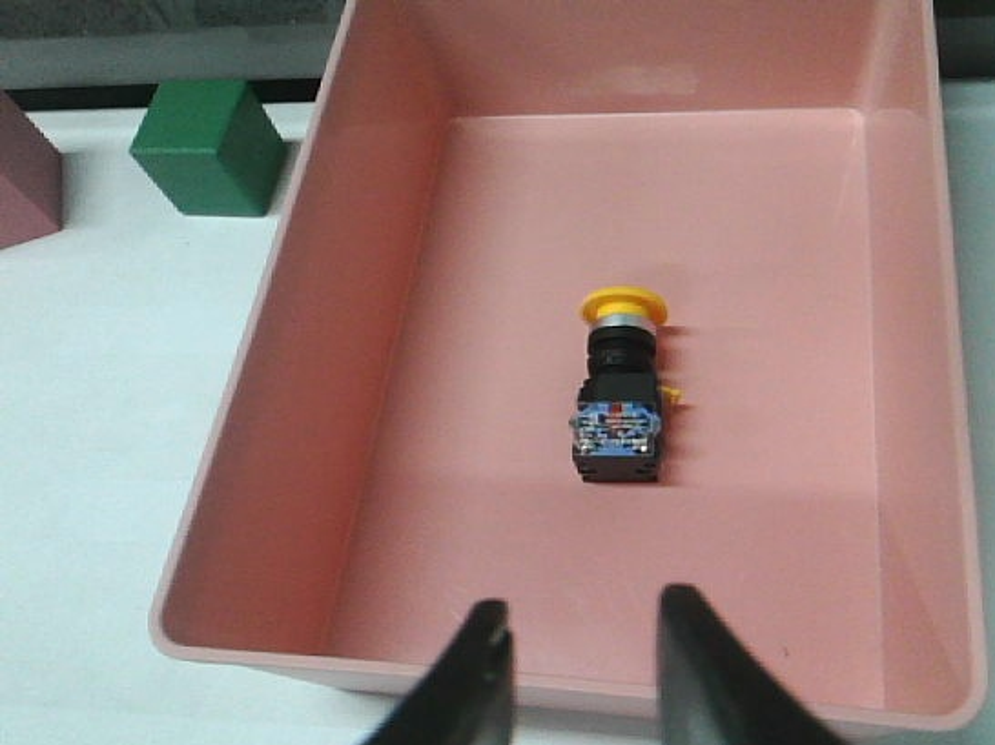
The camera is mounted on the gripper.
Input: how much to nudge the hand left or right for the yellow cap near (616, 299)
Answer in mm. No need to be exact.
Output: Right: 12 mm.
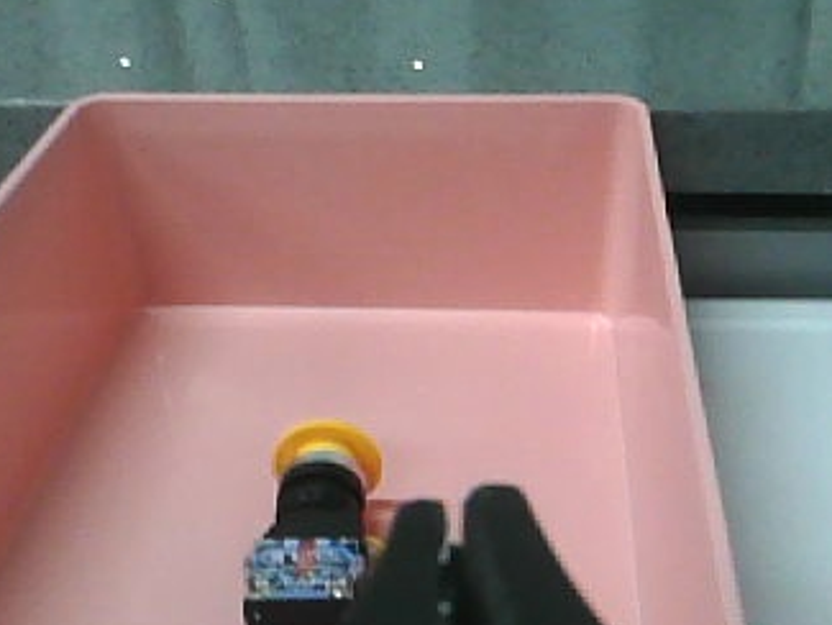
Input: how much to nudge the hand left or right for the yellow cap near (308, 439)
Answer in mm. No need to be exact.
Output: Left: 54 mm.
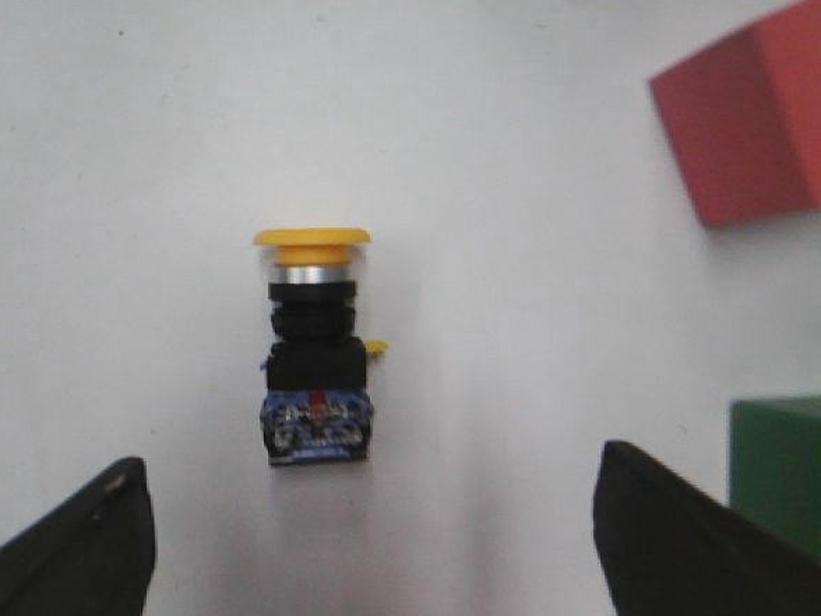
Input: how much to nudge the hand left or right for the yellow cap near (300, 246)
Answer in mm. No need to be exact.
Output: Left: 25 mm.
